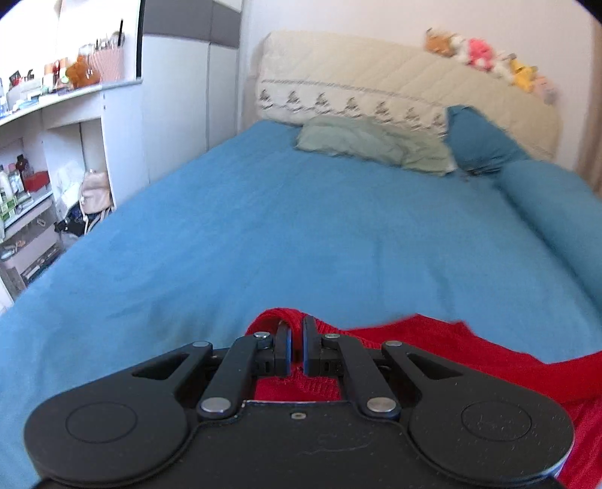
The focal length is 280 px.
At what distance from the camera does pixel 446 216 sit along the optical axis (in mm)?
666

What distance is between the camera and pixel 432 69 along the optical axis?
1.03 metres

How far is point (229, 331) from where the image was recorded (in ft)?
1.09

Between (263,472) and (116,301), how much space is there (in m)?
0.39

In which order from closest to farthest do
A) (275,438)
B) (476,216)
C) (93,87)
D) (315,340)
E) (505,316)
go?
(275,438), (315,340), (505,316), (93,87), (476,216)

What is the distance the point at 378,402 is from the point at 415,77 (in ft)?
4.93

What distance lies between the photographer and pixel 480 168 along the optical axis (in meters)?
1.04

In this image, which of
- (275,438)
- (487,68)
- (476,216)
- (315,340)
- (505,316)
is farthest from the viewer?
(487,68)

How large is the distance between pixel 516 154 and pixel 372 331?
1.30 m

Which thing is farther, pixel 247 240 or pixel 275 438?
pixel 247 240

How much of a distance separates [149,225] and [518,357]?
27.03 inches

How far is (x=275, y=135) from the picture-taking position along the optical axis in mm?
1119

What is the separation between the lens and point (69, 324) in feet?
0.94

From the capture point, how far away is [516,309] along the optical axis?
1.288 ft

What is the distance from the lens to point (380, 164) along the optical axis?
3.174 feet

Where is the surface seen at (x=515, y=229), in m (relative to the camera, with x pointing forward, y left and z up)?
(0.644, -0.642, 0.101)

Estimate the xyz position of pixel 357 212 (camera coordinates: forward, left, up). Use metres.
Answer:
(0.625, -0.133, 0.116)

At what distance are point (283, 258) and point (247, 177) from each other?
0.37 m

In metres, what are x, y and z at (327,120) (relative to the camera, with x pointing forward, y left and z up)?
(1.057, -0.118, 0.594)

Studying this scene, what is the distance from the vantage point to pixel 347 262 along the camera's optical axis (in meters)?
0.47

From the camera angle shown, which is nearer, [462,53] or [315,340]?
[315,340]

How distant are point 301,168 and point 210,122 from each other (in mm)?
717
